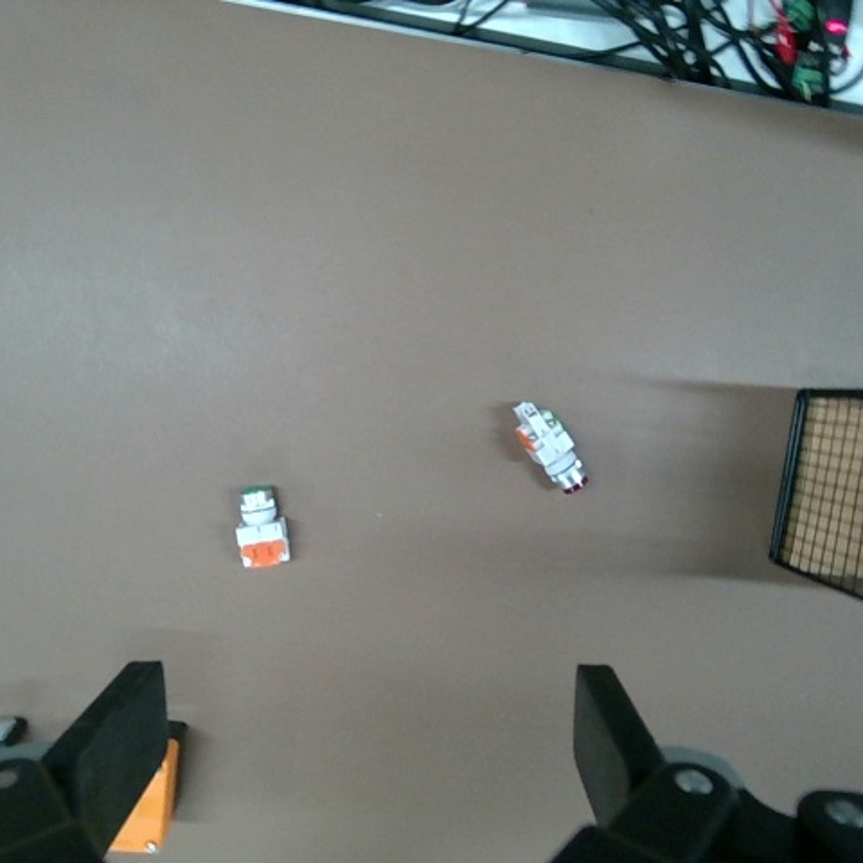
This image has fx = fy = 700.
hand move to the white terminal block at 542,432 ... 4.4in right / 1.3in up / 15.9in forward
